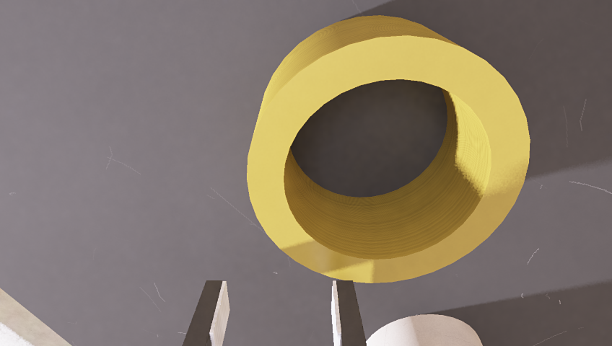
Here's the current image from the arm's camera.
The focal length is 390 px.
1. 1 cm forward along the gripper axis — would that still leave it short of the roll of tape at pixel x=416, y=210?
Yes
2. With a tolerance of 1.4 cm, is the gripper pointed at the spot at pixel x=307, y=166?
No
3. Is the spot at pixel x=499, y=287 positioned less than 8.2 cm from the arm's fingertips?
No
4. What forward distance along the approach axis separates the fingertips from the spot at pixel x=307, y=166?
6 cm
5. Distance the end effector must still advance to draw level with the spot at pixel x=398, y=288?
6 cm
